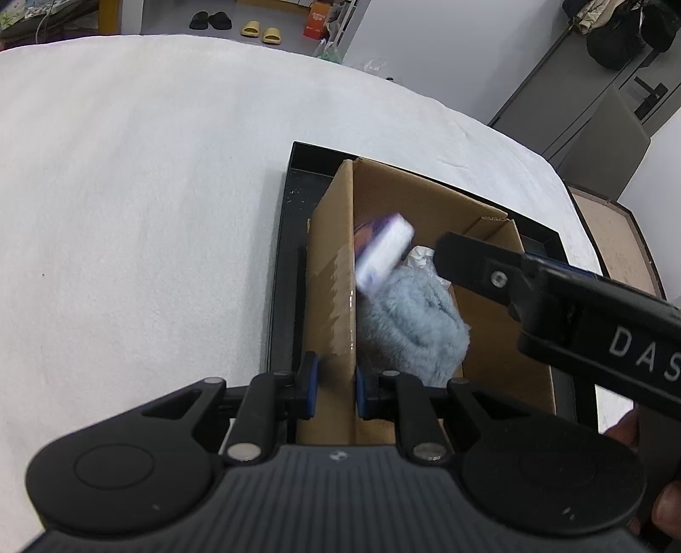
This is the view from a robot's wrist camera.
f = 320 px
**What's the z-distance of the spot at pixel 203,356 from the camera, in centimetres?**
20.5 cm

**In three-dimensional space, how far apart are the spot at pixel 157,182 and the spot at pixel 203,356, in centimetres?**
17.4 cm

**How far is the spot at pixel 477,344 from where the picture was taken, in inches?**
9.8 in

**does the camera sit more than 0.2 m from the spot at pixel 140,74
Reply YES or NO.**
YES

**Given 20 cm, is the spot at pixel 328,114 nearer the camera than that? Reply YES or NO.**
NO

